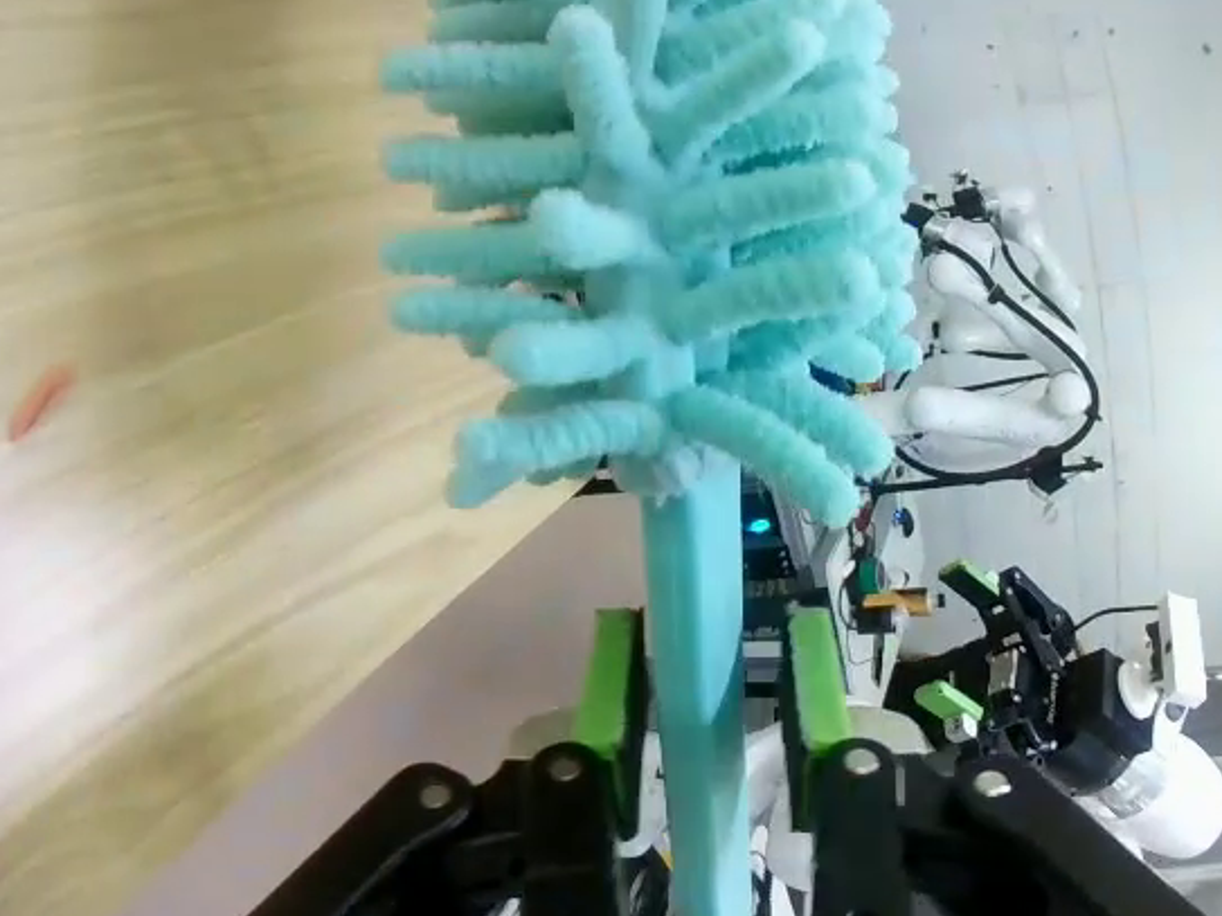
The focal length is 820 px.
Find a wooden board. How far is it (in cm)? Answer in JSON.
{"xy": [187, 460], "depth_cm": 13.9}
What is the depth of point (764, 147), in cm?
9.9
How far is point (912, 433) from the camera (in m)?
1.926
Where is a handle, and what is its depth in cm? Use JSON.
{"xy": [703, 662], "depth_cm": 12.2}
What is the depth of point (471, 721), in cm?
67.1
